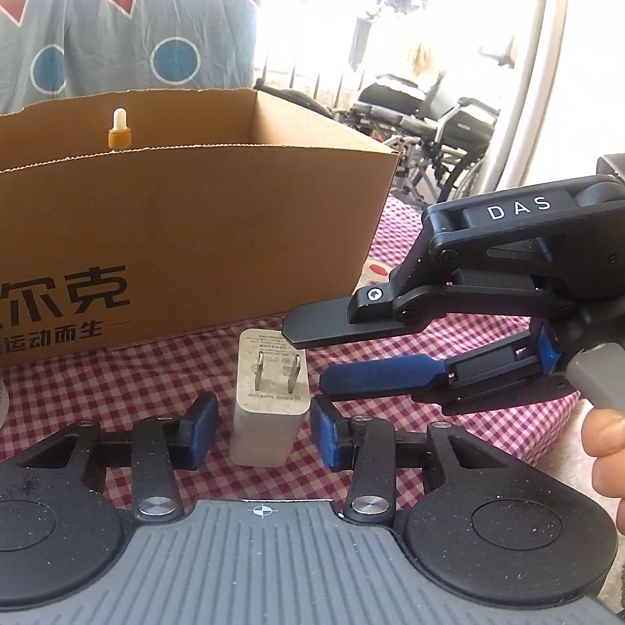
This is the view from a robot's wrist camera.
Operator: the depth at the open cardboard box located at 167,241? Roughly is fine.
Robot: about 0.16m
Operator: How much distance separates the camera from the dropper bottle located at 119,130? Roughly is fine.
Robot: about 0.25m
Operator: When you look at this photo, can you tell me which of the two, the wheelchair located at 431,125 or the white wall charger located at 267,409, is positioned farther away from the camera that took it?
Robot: the wheelchair
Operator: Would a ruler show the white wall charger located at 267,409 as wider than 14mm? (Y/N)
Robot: Y
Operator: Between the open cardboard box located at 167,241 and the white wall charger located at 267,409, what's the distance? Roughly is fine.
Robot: about 0.09m
